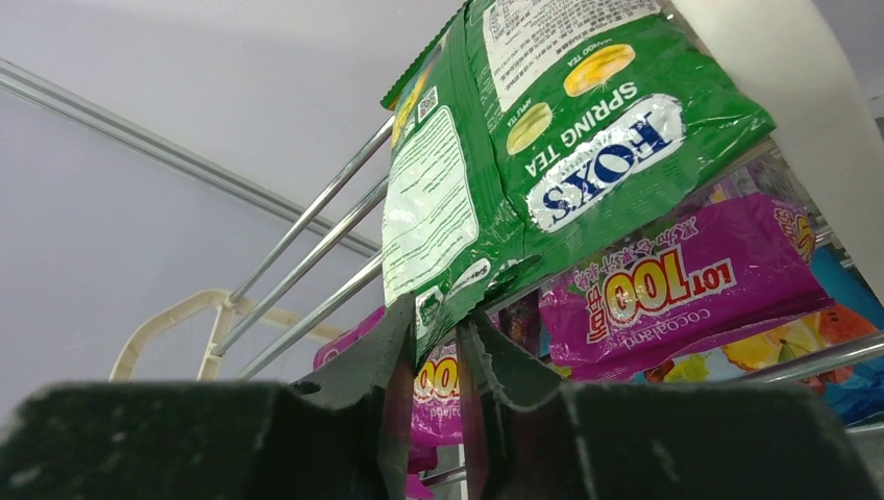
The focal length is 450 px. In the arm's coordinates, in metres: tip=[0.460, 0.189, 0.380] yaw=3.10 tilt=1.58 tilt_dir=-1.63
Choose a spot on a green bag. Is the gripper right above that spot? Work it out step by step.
Green bag: at (563, 93)
Going straight down, the gripper lands at: (434, 302)
Error right in the image ≈ 0.067 m
Error up in the image ≈ 0.033 m
Image right, in the arm's axes = (cos(yaw), sin(yaw)) = (cos(3.10), sin(3.10)) = (-0.999, 0.042)
Image up, in the arm's axes = (-sin(yaw), cos(yaw)) = (-0.042, -0.999)
Move = error right × image right + error up × image up = 0.067 × (-0.999, 0.042) + 0.033 × (-0.042, -0.999) = (-0.068, -0.030) m
Goal = tip + move = (0.460, 0.189) + (-0.068, -0.030) = (0.392, 0.159) m
Distance to move = √((-0.068)² + (-0.030)²) = 0.074 m
Lined up (within 0.02 m)? 0.074 ≥ 0.02, so no
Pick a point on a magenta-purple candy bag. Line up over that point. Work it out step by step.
Magenta-purple candy bag: at (704, 280)
Going straight down, the gripper lands at: (434, 302)
Error right in the image ≈ 0.051 m
Error up in the image ≈ 0.038 m
Image right, in the arm's axes = (cos(yaw), sin(yaw)) = (cos(3.10), sin(3.10)) = (-0.999, 0.042)
Image up, in the arm's axes = (-sin(yaw), cos(yaw)) = (-0.042, -0.999)
Move = error right × image right + error up × image up = 0.051 × (-0.999, 0.042) + 0.038 × (-0.042, -0.999) = (-0.053, -0.036) m
Goal = tip + move = (0.460, 0.189) + (-0.053, -0.036) = (0.407, 0.153) m
Distance to move = √((-0.053)² + (-0.036)²) = 0.064 m
Lined up to begin with (within 0.02 m)? 0.064 ≥ 0.02, so no
